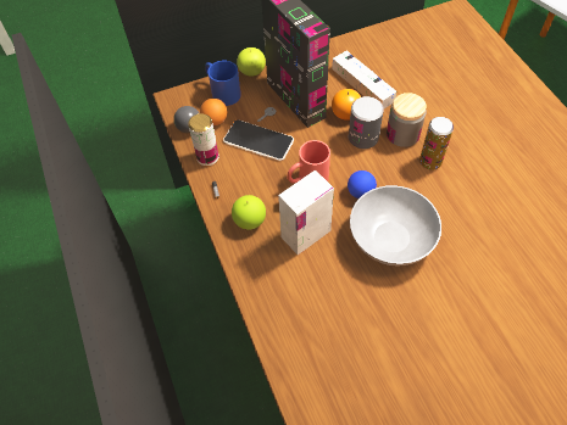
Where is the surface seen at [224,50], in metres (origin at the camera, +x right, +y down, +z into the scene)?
(-0.176, -0.488, 1.753)

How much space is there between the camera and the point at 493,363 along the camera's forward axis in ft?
3.701

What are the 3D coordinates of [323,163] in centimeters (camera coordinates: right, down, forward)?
(8.8, -10.6, 127.4)

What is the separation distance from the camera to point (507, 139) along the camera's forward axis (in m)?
1.412

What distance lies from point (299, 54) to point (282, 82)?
0.553 feet

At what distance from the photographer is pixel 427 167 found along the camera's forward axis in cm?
136.3

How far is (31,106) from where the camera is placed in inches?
44.81

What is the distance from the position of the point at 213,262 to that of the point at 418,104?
0.984m

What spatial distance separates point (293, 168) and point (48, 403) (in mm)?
1120

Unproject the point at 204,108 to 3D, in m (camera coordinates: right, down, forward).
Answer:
(-0.191, -0.250, 1.413)

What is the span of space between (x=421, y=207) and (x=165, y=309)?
40.08 inches

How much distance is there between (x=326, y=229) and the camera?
49.92 inches

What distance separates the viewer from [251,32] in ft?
5.698

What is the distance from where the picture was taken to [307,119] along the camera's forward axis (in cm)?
142.2

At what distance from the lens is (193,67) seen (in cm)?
175.8

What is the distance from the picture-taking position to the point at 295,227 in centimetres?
116.8
